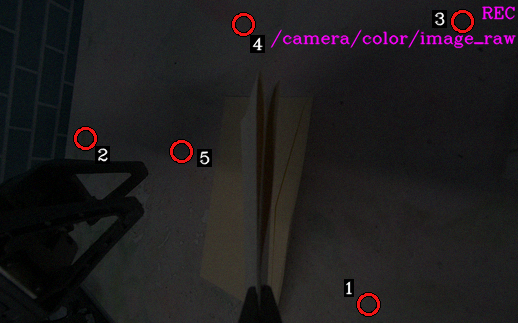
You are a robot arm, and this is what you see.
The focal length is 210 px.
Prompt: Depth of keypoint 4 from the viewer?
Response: Estimated at 27.0 centimeters.

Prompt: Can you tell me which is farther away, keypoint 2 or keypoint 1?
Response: Keypoint 2 is more distant.

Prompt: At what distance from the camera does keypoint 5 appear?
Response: About 30.9 centimeters.

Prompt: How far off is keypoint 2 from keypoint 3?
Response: I'd say 61.4 centimeters.

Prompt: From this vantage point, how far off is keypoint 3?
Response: Keypoint 3 sits about 16.7 centimeters away.

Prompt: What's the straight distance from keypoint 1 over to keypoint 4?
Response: Close to 30.8 centimeters.

